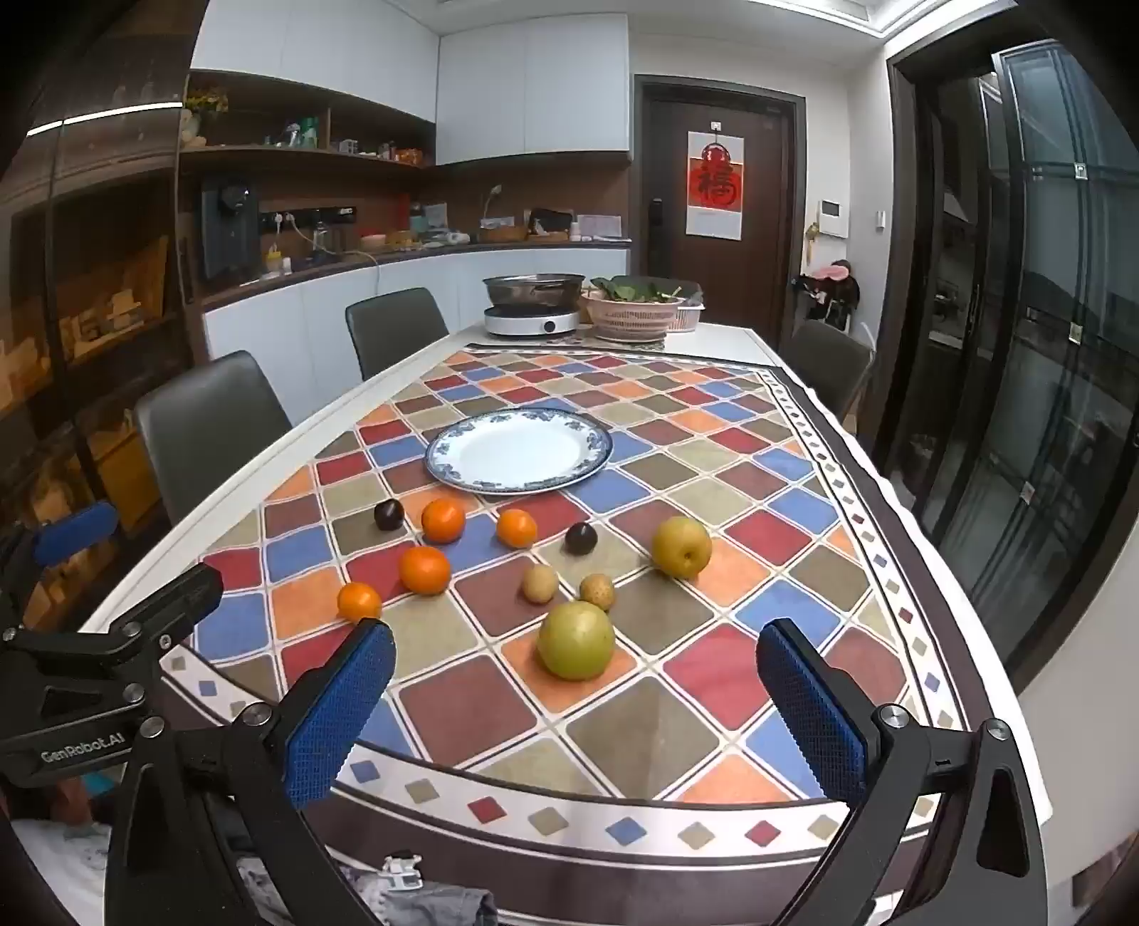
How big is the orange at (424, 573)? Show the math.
Real size ≈ 3.6 cm
Edge pixels: (424, 546), (424, 594)
Size in pixels = 594 − 546 = 48 px
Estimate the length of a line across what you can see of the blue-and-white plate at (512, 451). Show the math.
Real size ≈ 21.7 cm
Edge pixels: (424, 457), (612, 444)
Size in pixels = √((612 − 424)² + (457 − 444)²) = 188 px
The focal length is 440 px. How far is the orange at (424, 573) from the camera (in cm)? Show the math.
Depth = focal length × real size ÷ size in pixels = 440 × 3.6 ÷ 48 = 33.0 cm
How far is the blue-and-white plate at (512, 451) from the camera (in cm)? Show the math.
Depth = focal length × real size ÷ size in pixels = 440 × 21.7 ÷ 188 = 50.8 cm
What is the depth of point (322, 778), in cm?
6.2
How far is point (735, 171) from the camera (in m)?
1.919
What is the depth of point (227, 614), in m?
0.277
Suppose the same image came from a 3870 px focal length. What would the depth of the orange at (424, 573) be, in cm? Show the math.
Depth = focal length × real size ÷ size in pixels = 3870 × 3.6 ÷ 48 = 290.2 cm
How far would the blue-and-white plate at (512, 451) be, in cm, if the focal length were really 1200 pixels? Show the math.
Depth = focal length × real size ÷ size in pixels = 1200 × 21.7 ÷ 188 = 138.5 cm
